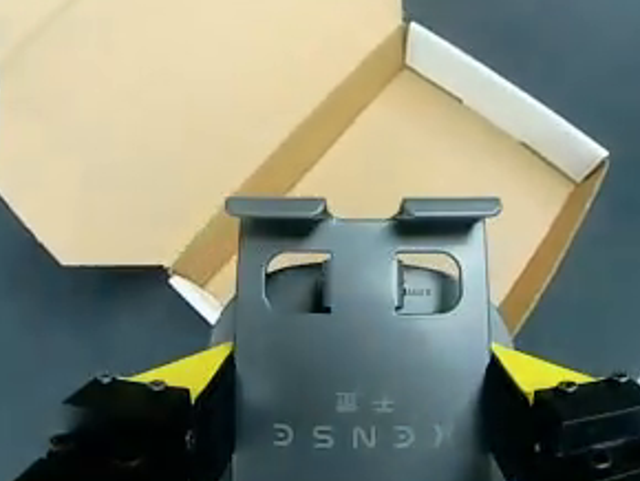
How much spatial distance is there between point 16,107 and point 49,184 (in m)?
0.044

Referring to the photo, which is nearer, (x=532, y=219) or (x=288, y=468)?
(x=288, y=468)

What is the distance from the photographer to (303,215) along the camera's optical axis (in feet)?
0.302

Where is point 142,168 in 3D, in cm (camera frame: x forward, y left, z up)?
(21.0, 8.6, 3.2)

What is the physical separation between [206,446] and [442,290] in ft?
0.189

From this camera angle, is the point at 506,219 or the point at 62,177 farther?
the point at 506,219

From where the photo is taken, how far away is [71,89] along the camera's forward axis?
198 millimetres

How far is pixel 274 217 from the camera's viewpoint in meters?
0.093

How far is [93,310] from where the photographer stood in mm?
258

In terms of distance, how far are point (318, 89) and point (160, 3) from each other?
97 mm

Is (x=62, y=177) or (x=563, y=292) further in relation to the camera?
(x=563, y=292)

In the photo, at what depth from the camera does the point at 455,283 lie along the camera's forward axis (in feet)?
0.313

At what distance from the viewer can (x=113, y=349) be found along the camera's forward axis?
0.826 ft

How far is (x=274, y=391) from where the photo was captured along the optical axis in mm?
92

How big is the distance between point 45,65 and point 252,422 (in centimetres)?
20.1

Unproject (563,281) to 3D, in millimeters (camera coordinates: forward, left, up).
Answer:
(243, -139, -27)

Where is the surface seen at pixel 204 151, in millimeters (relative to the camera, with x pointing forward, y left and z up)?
(219, 57, 42)

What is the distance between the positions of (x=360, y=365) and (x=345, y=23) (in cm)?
20.3

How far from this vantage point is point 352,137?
0.271m

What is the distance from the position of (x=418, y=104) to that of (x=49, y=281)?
261mm

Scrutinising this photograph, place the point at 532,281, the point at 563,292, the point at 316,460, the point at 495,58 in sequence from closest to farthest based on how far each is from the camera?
the point at 316,460 < the point at 532,281 < the point at 563,292 < the point at 495,58

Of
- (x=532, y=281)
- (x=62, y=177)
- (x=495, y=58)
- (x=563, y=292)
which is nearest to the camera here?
(x=62, y=177)

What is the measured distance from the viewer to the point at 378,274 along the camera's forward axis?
3.69 inches
